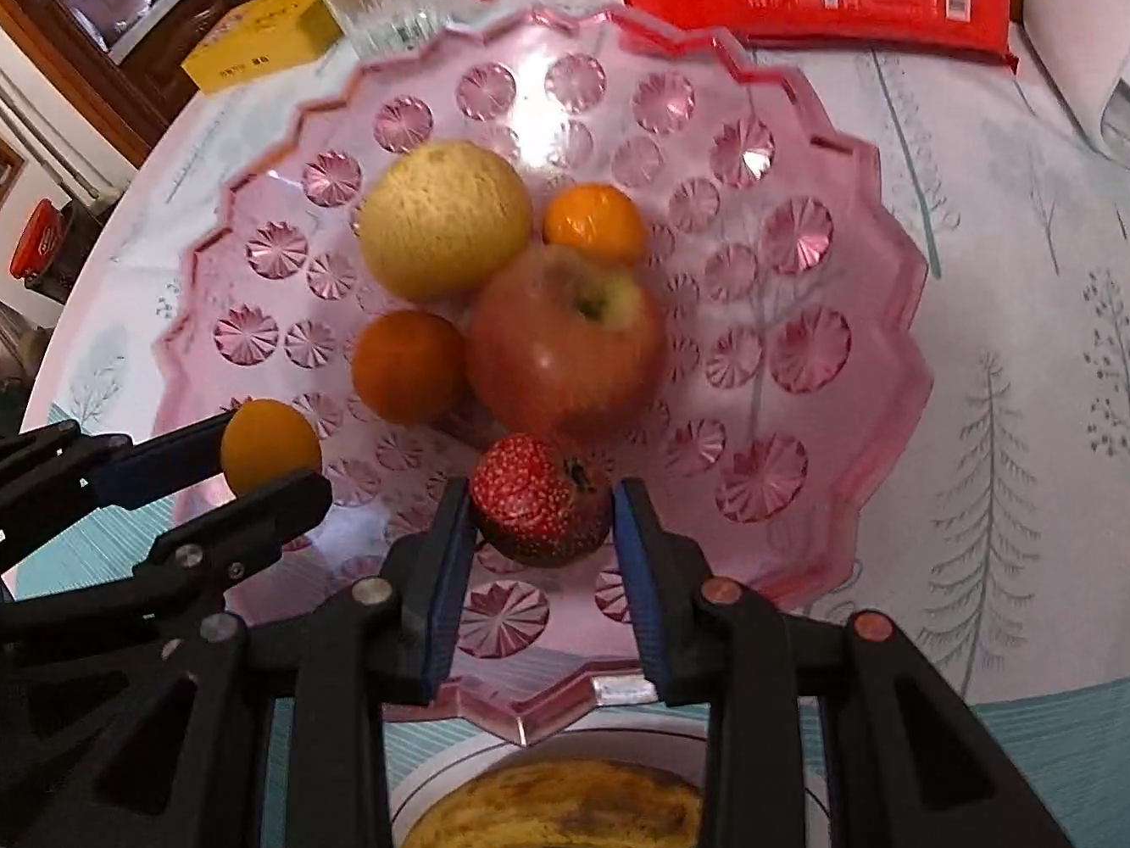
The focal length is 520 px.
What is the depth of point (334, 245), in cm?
22.3
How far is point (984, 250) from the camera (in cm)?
18.1
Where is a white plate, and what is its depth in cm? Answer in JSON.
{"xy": [457, 762], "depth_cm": 15.2}
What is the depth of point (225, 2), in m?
0.96
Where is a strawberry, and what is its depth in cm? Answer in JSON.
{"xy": [537, 499], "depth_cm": 10.4}
